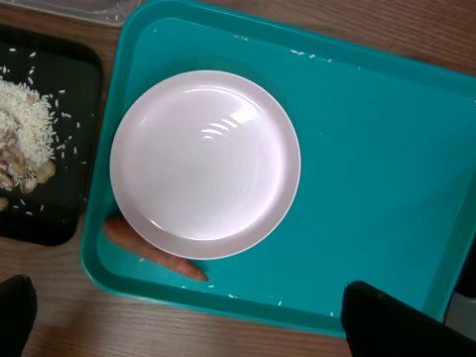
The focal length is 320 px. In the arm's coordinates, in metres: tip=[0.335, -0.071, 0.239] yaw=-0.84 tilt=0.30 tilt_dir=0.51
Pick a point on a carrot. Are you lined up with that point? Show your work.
Carrot: pixel (120, 232)
Spot straight below the gripper: (173, 174)
Gap right in the image ≈ -0.053 m
Gap up in the image ≈ -0.056 m
Image right, in the arm's axes = (cos(yaw), sin(yaw)) = (cos(-0.84), sin(-0.84)) = (0.667, -0.745)
Image up, in the arm's axes = (-sin(yaw), cos(yaw)) = (0.745, 0.667)
Move = gap right · image right + gap up · image up = -0.053 · (0.667, -0.745) + (-0.056) · (0.745, 0.667) = (-0.077, 0.002) m
Goal = tip + move = (0.335, -0.071) + (-0.077, 0.002) = (0.258, -0.069) m
Distance to move = √((-0.077)² + 0.002²) = 0.077 m
Lined up (within 0.02 m)? 0.077 ≥ 0.02, so no
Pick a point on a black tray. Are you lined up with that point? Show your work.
Black tray: pixel (66, 63)
Spot straight below the gripper: (173, 174)
Gap right in the image ≈ -0.104 m
Gap up in the image ≈ 0.108 m
Image right, in the arm's axes = (cos(yaw), sin(yaw)) = (cos(-0.84), sin(-0.84)) = (0.667, -0.745)
Image up, in the arm's axes = (-sin(yaw), cos(yaw)) = (0.745, 0.667)
Move = gap right · image right + gap up · image up = -0.104 · (0.667, -0.745) + 0.108 · (0.745, 0.667) = (0.011, 0.150) m
Goal = tip + move = (0.335, -0.071) + (0.011, 0.150) = (0.346, 0.079) m
Distance to move = √(0.011² + 0.150²) = 0.150 m
Lined up (within 0.02 m)? 0.150 ≥ 0.02, so no
